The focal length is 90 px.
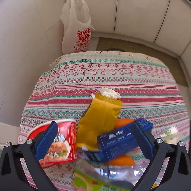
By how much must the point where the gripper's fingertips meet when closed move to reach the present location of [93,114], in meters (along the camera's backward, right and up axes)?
(-0.038, -0.002, 0.000)

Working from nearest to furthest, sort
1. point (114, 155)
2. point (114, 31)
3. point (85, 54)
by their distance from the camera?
point (114, 155) < point (85, 54) < point (114, 31)

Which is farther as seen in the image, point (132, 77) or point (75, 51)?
point (75, 51)

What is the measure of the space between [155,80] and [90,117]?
25.8cm

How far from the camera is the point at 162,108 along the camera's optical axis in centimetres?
22.5

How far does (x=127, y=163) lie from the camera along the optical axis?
15.5 cm

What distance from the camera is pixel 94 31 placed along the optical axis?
0.70 meters

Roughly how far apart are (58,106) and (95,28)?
0.78 m

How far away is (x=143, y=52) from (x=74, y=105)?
2.670 feet

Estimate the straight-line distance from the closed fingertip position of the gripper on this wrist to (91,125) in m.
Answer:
0.05

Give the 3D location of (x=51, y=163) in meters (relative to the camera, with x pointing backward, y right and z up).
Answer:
(-0.104, -0.073, -0.112)

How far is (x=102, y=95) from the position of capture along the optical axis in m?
0.17

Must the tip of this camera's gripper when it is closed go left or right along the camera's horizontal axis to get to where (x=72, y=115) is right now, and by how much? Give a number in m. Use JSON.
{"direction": "left", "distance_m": 0.057}

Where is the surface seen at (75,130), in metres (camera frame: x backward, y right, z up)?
(-0.174, -0.041, -0.073)

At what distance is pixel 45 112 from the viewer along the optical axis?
228 mm

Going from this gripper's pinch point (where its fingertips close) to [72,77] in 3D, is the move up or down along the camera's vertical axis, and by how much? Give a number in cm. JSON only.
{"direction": "up", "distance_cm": 9.5}

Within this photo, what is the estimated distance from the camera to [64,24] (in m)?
0.43

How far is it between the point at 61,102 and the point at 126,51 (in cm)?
71.6

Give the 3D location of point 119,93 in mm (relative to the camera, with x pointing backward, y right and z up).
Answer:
(-246, 66, 7)

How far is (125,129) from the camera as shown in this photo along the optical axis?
155 millimetres

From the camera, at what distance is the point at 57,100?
24.1 centimetres

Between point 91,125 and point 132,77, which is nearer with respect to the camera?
point 91,125

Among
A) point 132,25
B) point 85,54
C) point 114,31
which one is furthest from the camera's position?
point 114,31

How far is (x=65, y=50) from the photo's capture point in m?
0.58

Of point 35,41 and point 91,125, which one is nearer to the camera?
point 91,125

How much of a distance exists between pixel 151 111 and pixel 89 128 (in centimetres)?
18.5

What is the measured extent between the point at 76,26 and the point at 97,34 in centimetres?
38.5
